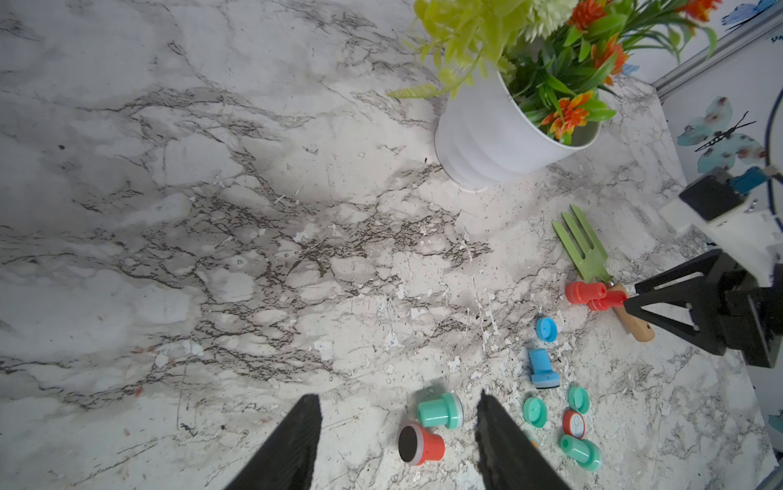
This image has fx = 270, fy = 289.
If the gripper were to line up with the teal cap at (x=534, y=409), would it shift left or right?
right
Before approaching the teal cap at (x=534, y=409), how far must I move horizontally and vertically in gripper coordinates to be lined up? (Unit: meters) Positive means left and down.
(-0.147, 0.183)
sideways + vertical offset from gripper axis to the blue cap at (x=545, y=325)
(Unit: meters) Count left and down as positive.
(-0.174, 0.129)
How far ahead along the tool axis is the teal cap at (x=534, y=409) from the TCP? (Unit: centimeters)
12.5
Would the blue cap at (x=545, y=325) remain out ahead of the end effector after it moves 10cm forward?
Yep.
